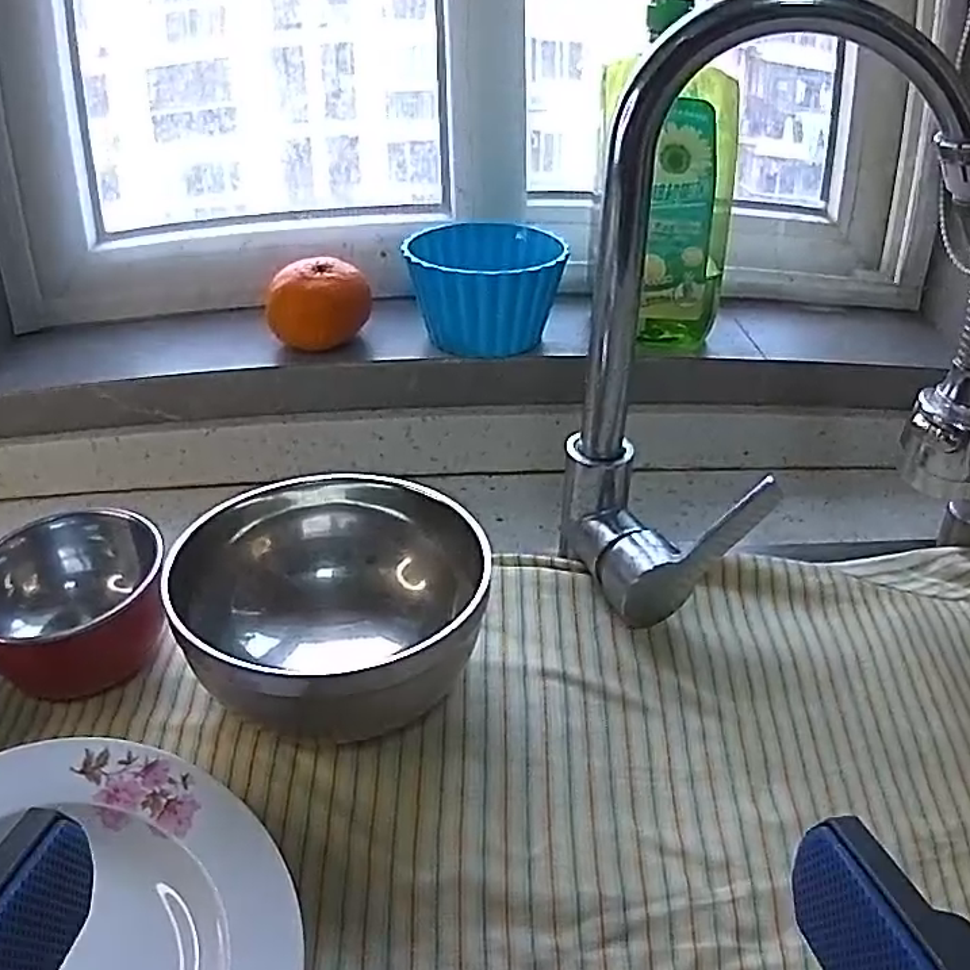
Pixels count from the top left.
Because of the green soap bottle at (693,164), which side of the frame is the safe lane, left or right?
left
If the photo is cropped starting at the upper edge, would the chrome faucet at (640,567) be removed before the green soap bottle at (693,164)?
no
